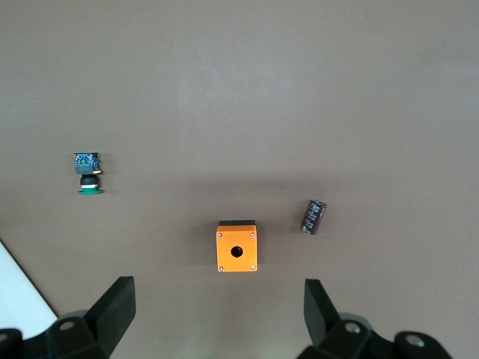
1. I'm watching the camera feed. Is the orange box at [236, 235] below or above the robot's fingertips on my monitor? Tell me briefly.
In the picture, the orange box at [236, 235] is above the robot's fingertips.
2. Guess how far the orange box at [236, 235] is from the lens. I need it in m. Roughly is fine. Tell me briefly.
0.52 m or so.
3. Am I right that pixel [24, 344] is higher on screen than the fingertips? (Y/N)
N.
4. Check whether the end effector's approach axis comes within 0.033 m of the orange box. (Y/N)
N
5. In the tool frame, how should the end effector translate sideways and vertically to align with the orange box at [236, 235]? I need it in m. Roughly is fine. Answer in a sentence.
The gripper should go 0.01 m to the right and 0.08 m down.
